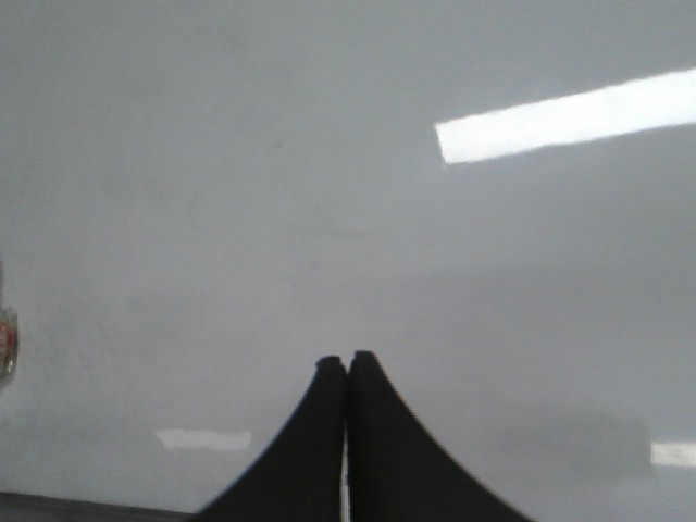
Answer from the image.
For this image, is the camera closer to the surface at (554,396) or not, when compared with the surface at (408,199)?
yes
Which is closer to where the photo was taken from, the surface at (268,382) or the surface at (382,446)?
The surface at (382,446) is closer.
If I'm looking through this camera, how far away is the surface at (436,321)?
The depth is 266 mm.
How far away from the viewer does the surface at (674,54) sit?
Roughly 252 mm from the viewpoint.
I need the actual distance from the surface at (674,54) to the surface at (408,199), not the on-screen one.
That's roughly 141 mm.
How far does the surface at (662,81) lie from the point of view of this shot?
Close to 253 mm.
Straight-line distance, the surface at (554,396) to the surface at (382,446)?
About 190 mm, straight-line.
